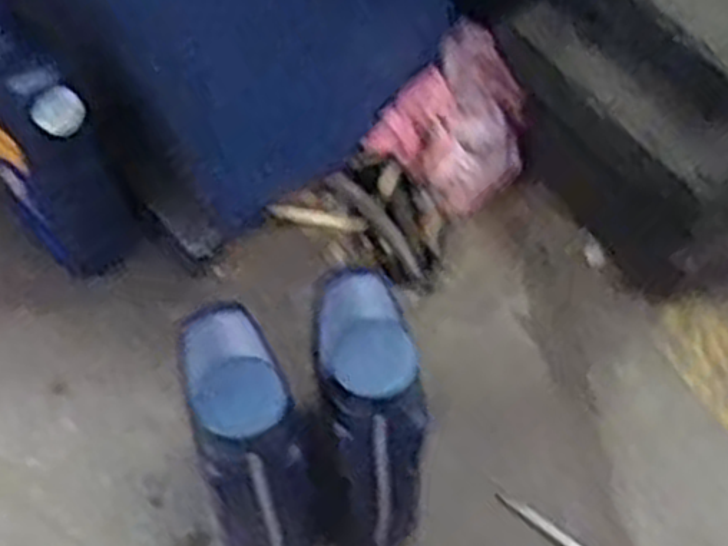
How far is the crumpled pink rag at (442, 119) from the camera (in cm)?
89.8
